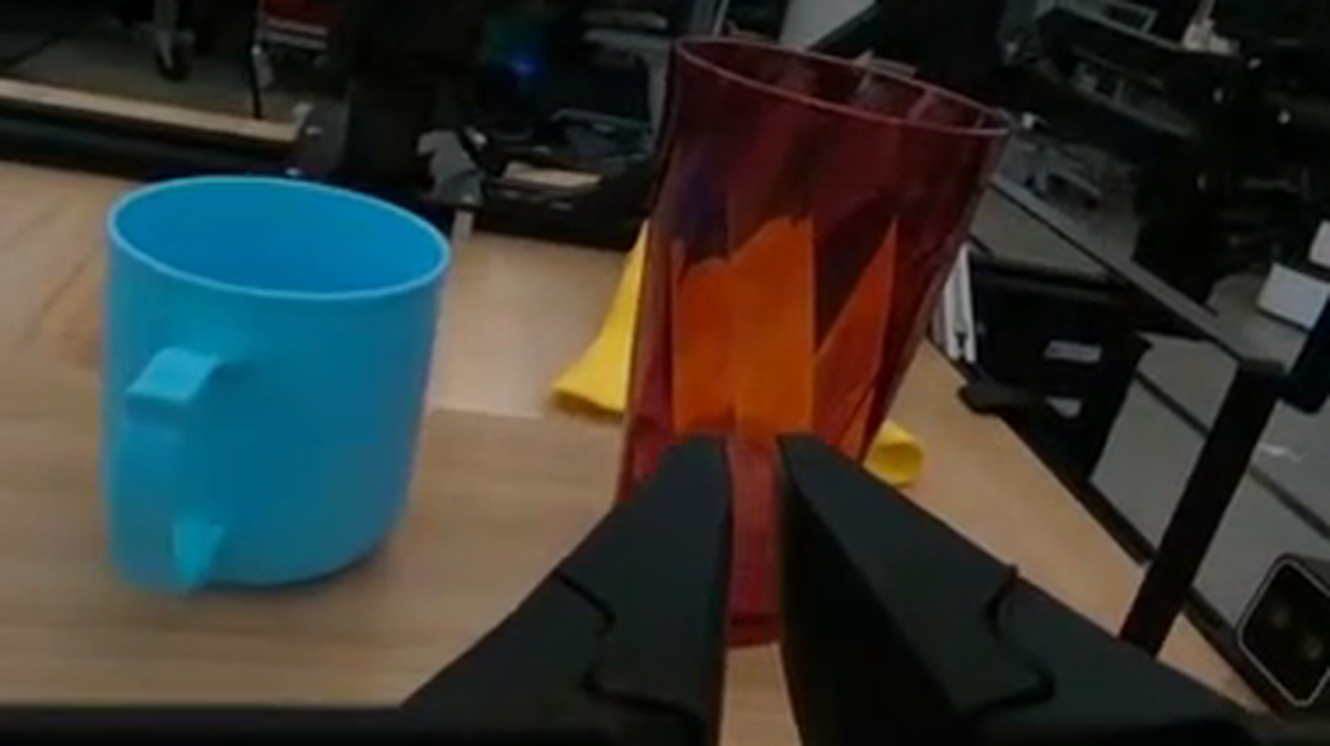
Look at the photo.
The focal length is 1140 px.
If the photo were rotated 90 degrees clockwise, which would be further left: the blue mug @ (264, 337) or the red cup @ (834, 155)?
the blue mug
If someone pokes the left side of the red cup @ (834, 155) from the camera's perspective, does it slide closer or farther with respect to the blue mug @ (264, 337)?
farther
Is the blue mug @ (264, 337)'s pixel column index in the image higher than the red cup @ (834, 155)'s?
no
